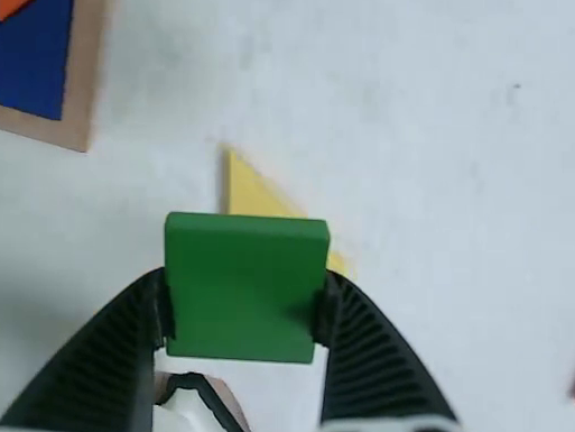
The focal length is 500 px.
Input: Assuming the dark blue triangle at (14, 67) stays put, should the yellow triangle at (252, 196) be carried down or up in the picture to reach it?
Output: up
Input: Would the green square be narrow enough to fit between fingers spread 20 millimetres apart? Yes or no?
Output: no
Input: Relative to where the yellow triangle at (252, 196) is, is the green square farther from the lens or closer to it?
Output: closer
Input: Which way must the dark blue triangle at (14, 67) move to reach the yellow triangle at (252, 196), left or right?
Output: right
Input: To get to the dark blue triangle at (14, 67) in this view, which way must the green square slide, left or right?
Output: left
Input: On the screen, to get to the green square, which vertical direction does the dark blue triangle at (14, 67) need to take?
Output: down
